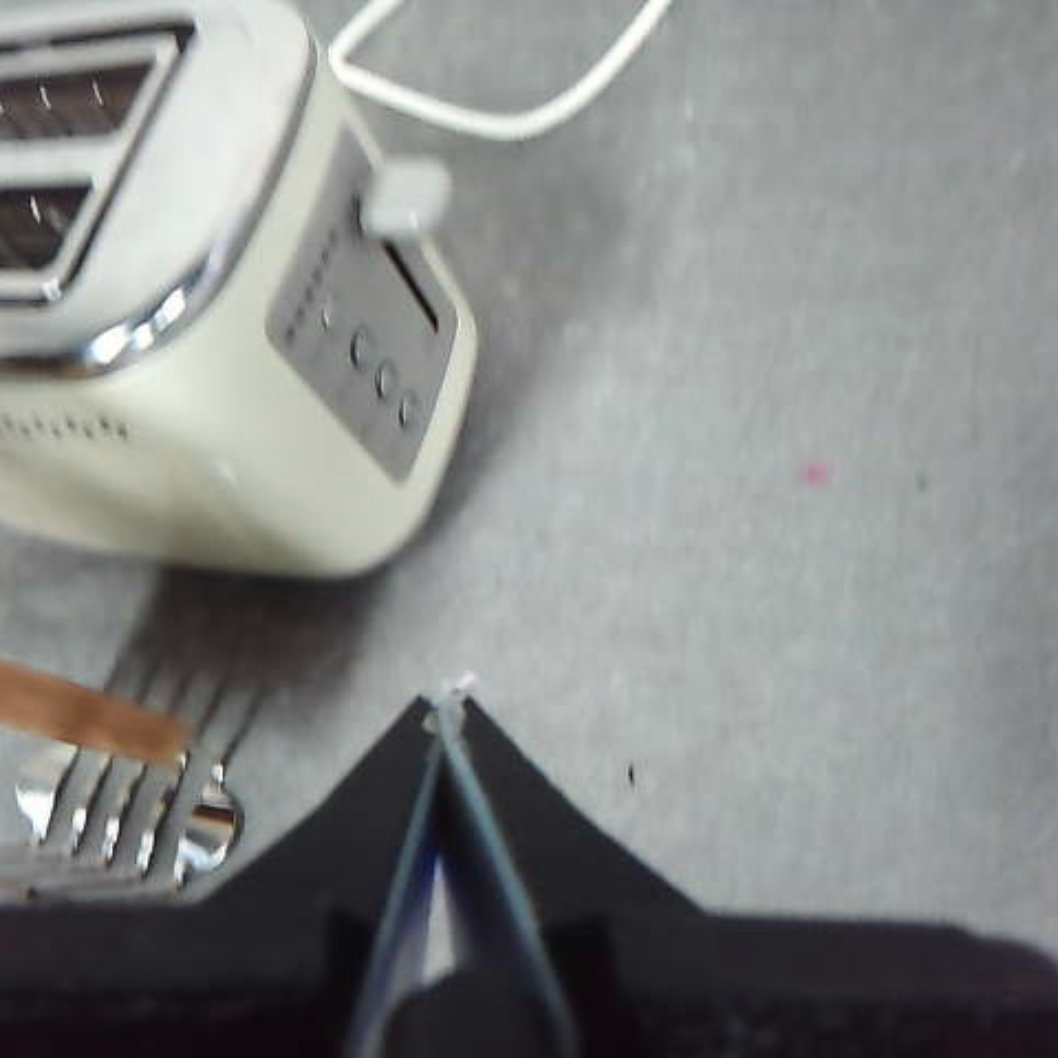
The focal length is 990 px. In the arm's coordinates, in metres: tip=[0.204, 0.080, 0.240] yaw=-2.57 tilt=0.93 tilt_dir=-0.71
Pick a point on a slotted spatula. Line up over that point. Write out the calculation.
Slotted spatula: at (120, 805)
Where the gripper would land: (695, 933)
Offset right in the picture ≈ -0.235 m
Offset up in the picture ≈ 0.057 m
Picture right, in the arm's axes = (cos(yaw), sin(yaw)) = (cos(-2.57), sin(-2.57)) = (-0.841, -0.541)
Picture up, in the arm's axes = (-sin(yaw), cos(yaw)) = (0.541, -0.841)
Move = offset right × picture right + offset up × picture up = -0.235 × (-0.841, -0.541) + 0.057 × (0.541, -0.841) = (0.228, 0.079) m
Target = tip + move = (0.204, 0.080) + (0.228, 0.079) = (0.432, 0.159) m
Length of the move = √(0.228² + 0.079²) = 0.241 m
Lined up before the move (within 0.02 m)? 0.241 ≥ 0.02, so no
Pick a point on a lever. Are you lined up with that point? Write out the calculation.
Lever: at (406, 199)
Where the gripper would land: (695, 933)
Offset right in the picture ≈ -0.051 m
Offset up in the picture ≈ 0.207 m
Picture right, in the arm's axes = (cos(yaw), sin(yaw)) = (cos(-2.57), sin(-2.57)) = (-0.841, -0.541)
Picture up, in the arm's axes = (-sin(yaw), cos(yaw)) = (0.541, -0.841)
Move = offset right × picture right + offset up × picture up = -0.051 × (-0.841, -0.541) + 0.207 × (0.541, -0.841) = (0.155, -0.146) m
Target = tip + move = (0.204, 0.080) + (0.155, -0.146) = (0.359, -0.066) m
Length of the move = √(0.155² + (-0.146)²) = 0.213 m
Lined up (within 0.02 m)? 0.213 ≥ 0.02, so no
